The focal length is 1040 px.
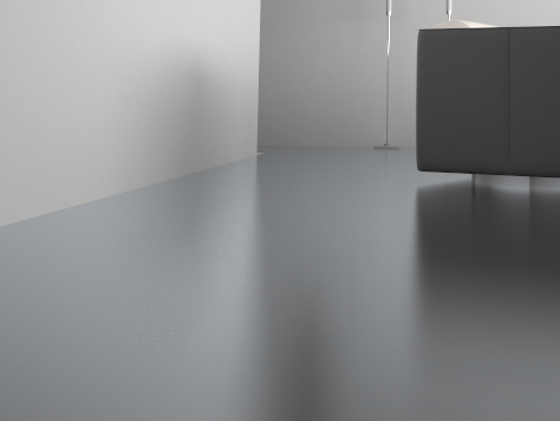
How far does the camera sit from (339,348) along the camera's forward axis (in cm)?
153

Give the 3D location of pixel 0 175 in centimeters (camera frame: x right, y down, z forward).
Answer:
(-74, -10, 291)

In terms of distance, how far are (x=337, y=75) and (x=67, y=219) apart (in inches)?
196

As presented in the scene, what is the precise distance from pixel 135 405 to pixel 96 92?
2461 mm

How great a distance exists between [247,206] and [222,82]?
2.17 metres

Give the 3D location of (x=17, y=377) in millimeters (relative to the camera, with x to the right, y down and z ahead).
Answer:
(-321, 199, 1394)

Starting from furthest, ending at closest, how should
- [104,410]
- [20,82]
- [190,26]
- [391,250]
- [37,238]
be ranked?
[190,26] → [20,82] → [37,238] → [391,250] → [104,410]

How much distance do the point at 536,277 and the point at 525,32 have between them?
89.5 inches

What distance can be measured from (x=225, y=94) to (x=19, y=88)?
8.79 ft

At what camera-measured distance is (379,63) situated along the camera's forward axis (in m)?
7.82

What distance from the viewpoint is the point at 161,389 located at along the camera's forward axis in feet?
4.37

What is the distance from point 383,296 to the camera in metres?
1.91

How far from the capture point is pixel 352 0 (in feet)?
25.6

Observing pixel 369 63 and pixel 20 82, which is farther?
pixel 369 63

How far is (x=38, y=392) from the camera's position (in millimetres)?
1329

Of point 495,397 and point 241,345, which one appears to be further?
point 241,345

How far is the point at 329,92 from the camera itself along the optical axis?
7.90 m

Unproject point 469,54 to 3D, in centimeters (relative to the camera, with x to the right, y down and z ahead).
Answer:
(79, -64, 430)

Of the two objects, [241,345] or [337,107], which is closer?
[241,345]

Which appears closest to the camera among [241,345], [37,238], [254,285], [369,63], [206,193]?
[241,345]

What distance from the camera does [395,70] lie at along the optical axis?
781 centimetres

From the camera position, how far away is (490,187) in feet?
14.0

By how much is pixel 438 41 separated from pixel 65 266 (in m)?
2.52
